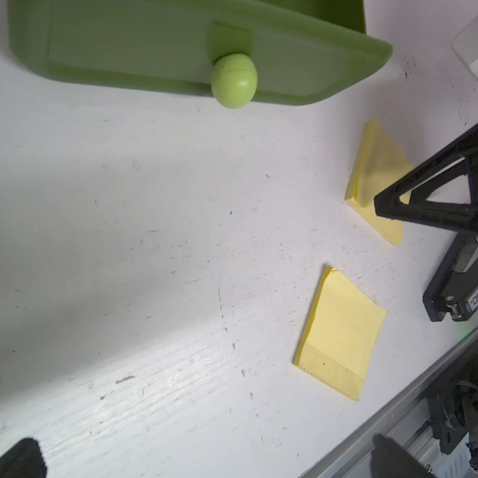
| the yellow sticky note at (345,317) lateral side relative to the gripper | right |
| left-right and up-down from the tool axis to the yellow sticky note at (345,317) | 107 millimeters right, 63 millimeters down |
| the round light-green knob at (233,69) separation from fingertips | 156 millimeters |
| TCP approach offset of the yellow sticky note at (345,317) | 157 millimeters |
